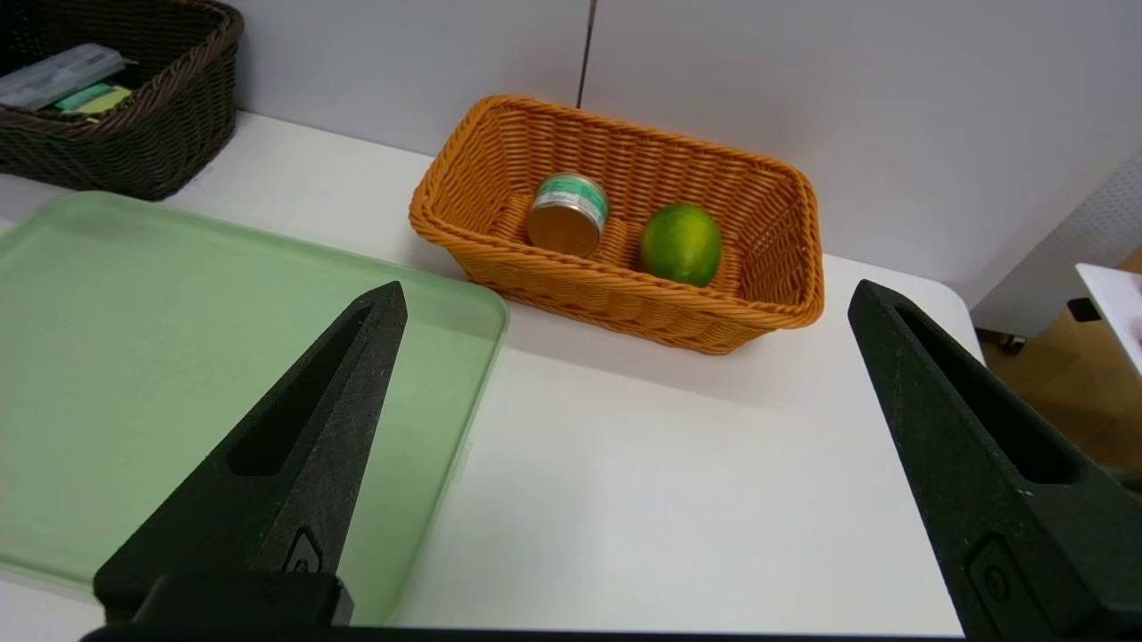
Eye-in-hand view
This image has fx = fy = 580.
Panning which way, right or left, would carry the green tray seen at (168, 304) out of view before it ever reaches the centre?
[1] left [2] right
[2]
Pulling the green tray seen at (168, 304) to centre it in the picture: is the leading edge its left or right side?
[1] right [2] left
[1]
